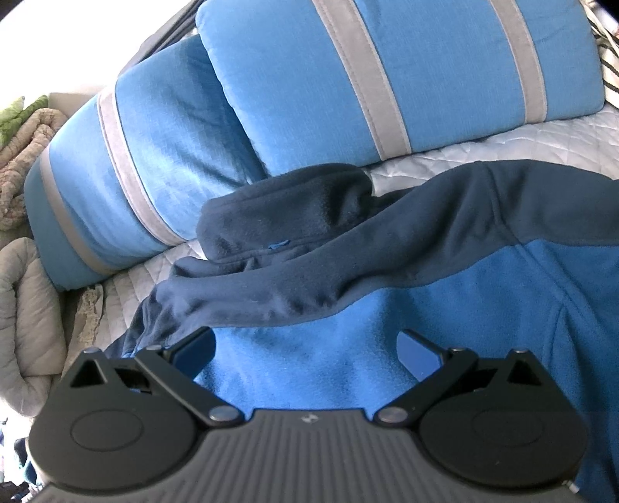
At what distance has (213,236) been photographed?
0.296 meters

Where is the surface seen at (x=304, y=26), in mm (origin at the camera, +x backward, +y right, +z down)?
(-253, -3, -272)

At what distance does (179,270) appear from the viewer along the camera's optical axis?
1.036 feet

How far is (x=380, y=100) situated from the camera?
289mm

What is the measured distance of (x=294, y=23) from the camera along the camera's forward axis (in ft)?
0.831

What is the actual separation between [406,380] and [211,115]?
379mm

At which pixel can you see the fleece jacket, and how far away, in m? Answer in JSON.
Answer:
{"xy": [348, 317], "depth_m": 0.217}

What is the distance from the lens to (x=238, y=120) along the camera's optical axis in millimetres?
360

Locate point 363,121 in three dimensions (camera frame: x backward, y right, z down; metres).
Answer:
(-0.308, 0.067, -0.164)

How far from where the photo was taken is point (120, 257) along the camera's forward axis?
46.4 cm

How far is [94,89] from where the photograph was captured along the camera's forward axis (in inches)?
21.58

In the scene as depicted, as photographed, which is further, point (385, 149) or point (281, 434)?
point (385, 149)

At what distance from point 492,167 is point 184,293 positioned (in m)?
0.343

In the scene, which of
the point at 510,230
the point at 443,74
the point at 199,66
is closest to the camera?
the point at 510,230

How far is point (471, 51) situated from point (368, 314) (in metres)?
0.318

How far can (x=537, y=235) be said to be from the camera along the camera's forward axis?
18.2 centimetres

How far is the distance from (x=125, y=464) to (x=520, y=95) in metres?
0.438

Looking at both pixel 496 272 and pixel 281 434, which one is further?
pixel 496 272
